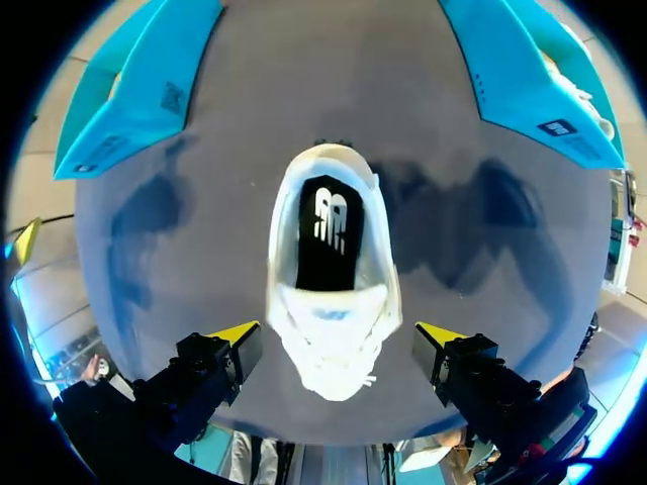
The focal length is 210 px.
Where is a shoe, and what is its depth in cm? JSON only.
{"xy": [334, 285], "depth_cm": 20.8}
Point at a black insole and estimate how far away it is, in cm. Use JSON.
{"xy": [331, 207], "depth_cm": 18.8}
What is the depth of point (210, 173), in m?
0.222
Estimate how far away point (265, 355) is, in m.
0.275
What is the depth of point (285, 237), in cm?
15.9
